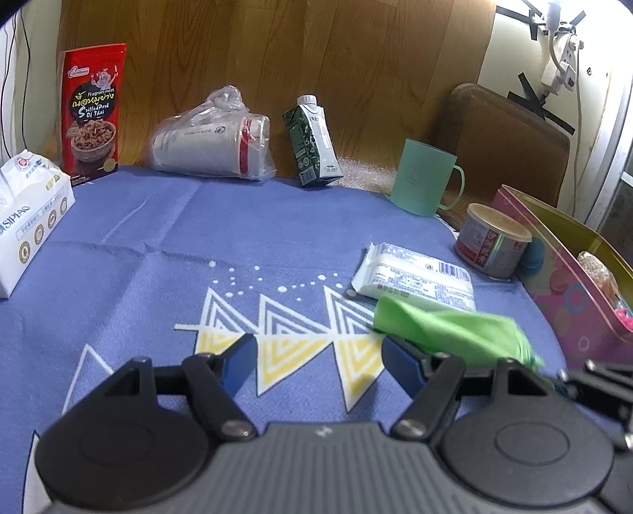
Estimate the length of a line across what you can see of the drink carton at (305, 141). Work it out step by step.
Physical span ~ 5.5 cm
Endpoints: (291, 146), (330, 135)
Apparent span = sqrt((330 - 291)**2 + (146 - 135)**2) = 41 px
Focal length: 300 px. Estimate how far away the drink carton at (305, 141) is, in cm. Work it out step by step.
Depth = focal length * physical span / apparent span = 300 * 5.5 / 41 = 40.2 cm
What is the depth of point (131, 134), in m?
0.37
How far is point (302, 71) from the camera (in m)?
0.37
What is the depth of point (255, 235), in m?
0.26
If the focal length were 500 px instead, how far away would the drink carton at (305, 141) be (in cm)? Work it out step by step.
Depth = focal length * physical span / apparent span = 500 * 5.5 / 41 = 67.1 cm
